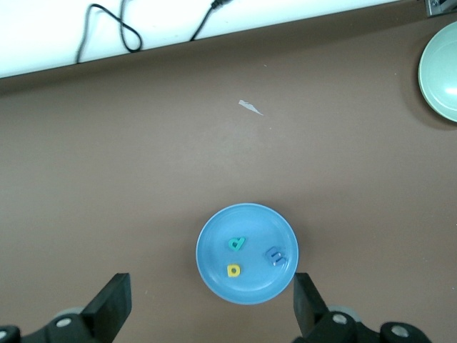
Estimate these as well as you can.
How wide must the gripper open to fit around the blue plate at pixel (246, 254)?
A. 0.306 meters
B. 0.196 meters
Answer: B.
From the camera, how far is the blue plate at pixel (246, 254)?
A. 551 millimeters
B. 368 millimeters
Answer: A.
